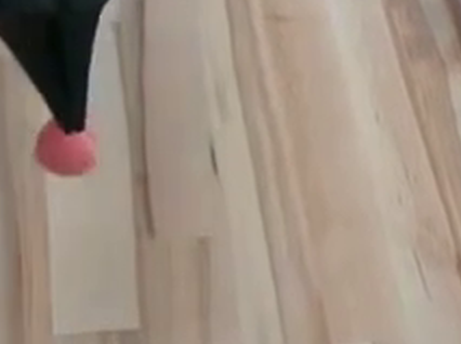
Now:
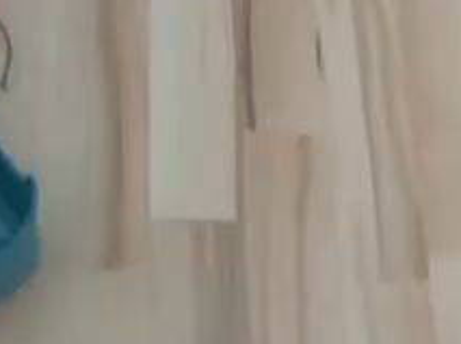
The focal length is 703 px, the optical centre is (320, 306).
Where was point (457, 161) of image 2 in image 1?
[353, 250]
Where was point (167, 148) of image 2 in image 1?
[67, 260]
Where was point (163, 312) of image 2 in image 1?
out of view
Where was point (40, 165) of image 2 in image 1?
out of view
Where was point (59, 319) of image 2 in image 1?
out of view
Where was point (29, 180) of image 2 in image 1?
out of view
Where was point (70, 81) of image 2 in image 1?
out of view
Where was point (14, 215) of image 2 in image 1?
out of view
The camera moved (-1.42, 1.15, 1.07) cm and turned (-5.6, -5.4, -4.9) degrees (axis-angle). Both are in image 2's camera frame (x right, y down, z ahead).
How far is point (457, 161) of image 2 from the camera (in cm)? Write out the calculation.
In image 1: (353, 250)
Lens distortion: small
With the camera's turn undone = (353, 250) rotated by (5.6, 5.4, 4.9) degrees = (428, 185)
Disparity in x = 428 - 457 = -29 px
Pixels from centre = 428 - 320 = 108 px
Depth = (focal length · move right - pixels from centre · move ahead) / disparity = (703 · (-1.42) - 108 · 1.07) / (-29) = (-998.26 - 115.56) / (-29) = -1113.82 / (-29) = 38.4 cm
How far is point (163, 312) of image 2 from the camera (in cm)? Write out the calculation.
In image 1: out of view, so can't triangulate
Depth ≈ 32.5 cm
